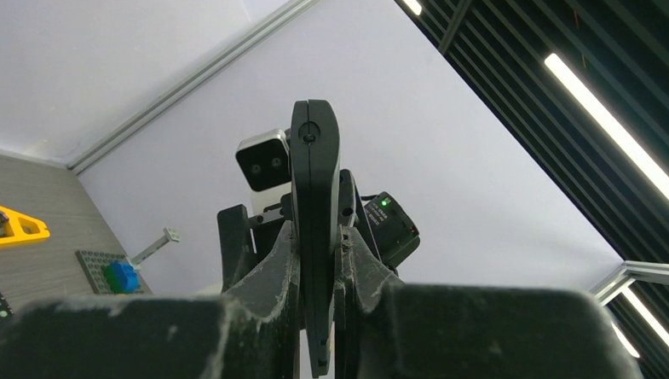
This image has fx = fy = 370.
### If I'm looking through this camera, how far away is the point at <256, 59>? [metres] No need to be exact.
0.96 metres

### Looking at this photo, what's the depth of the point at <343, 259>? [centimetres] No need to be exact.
10 centimetres

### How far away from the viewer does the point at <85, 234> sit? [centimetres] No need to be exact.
77 centimetres

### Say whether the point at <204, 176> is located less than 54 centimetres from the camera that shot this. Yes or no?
no

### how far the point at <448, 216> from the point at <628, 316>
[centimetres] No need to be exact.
332 centimetres

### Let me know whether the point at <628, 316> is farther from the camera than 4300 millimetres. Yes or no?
no

